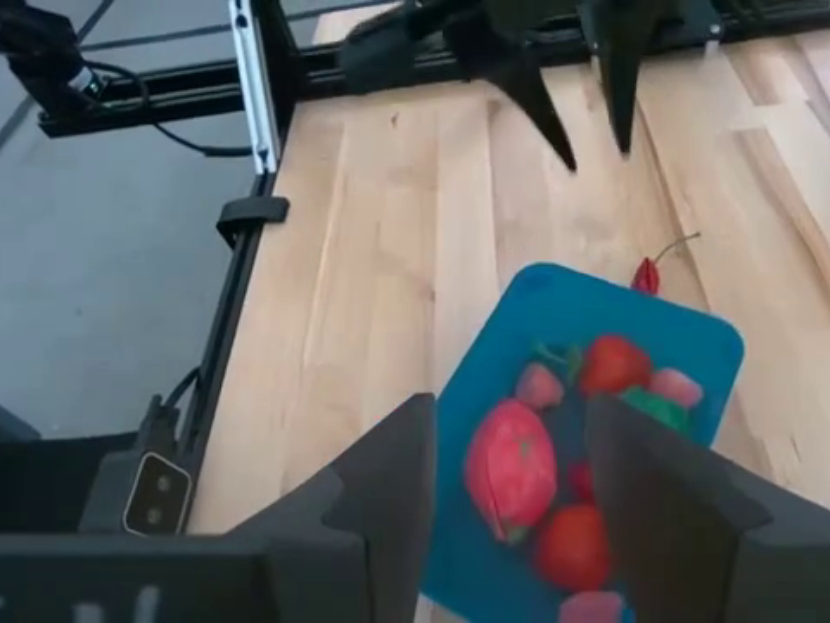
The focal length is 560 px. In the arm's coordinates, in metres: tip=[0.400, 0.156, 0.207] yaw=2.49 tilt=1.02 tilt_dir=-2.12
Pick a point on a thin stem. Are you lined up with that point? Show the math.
Thin stem: at (675, 244)
Where the gripper would land if lowered straight down: (567, 613)
Offset right in the picture ≈ 0.102 m
Offset up in the picture ≈ 0.235 m
Picture right, in the arm's axes = (cos(yaw), sin(yaw)) = (cos(2.49), sin(2.49)) = (-0.795, 0.606)
Picture up, in the arm's axes = (-sin(yaw), cos(yaw)) = (-0.606, -0.795)
Move = offset right × picture right + offset up × picture up = 0.102 × (-0.795, 0.606) + 0.235 × (-0.606, -0.795) = (-0.223, -0.125) m
Target = tip + move = (0.400, 0.156) + (-0.223, -0.125) = (0.177, 0.031) m
Distance to move = √((-0.223)² + (-0.125)²) = 0.256 m
Lined up (within 0.02 m)? 0.256 ≥ 0.02, so no
